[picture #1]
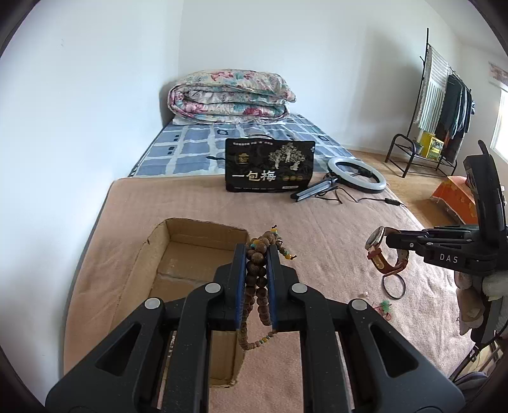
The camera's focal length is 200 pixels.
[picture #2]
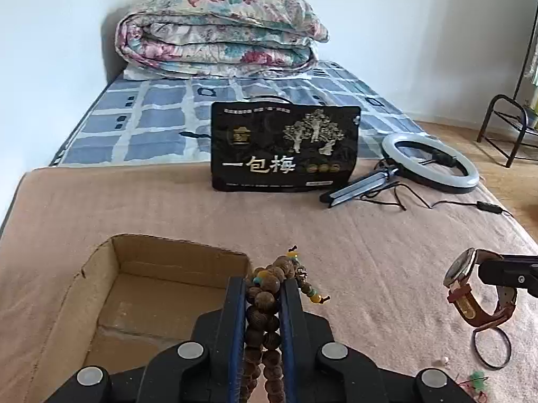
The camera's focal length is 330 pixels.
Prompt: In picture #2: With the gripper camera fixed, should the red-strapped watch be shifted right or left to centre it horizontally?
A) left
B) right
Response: A)

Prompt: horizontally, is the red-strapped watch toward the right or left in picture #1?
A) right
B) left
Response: A)

